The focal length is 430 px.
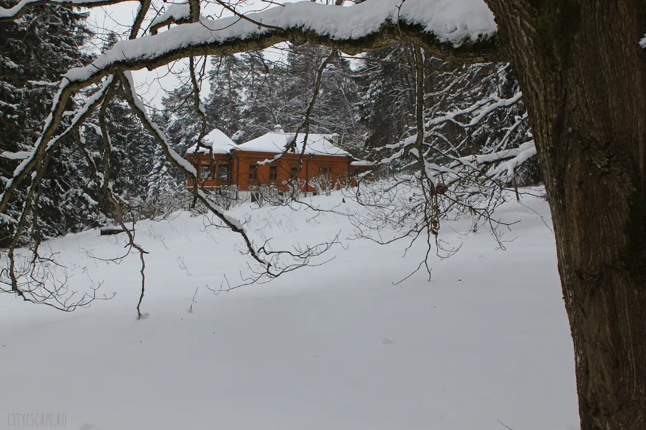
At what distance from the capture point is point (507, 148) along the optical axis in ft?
24.6

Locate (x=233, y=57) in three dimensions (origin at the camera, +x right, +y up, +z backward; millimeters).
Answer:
(-1109, 1967, -5402)

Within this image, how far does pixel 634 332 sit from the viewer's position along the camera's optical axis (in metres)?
1.49

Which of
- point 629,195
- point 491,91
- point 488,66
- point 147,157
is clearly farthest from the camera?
point 147,157

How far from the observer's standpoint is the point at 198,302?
5793 mm

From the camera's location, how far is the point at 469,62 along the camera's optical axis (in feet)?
7.34

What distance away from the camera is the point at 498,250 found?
8336 millimetres

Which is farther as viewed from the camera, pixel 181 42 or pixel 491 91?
pixel 491 91

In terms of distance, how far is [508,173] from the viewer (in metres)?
5.07

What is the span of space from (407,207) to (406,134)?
141 inches

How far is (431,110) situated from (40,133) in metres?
5.97

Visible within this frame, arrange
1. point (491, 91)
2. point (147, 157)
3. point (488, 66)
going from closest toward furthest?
point (488, 66), point (491, 91), point (147, 157)

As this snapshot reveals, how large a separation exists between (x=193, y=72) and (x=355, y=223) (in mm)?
6520

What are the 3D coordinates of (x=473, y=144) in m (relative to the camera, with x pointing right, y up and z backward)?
(2.86, 1.33, -8.23)

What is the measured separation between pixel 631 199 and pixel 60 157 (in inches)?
557

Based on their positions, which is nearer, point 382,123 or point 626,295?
point 626,295

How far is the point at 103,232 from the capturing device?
47.7 feet

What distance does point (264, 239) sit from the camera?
423 inches

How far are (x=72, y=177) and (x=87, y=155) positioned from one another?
11.4 metres

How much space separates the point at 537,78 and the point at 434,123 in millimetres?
5062

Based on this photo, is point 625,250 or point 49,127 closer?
point 625,250

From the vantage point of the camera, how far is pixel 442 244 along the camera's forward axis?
9.25 meters

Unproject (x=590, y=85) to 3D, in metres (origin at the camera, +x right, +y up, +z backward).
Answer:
(0.95, 0.46, -1.54)
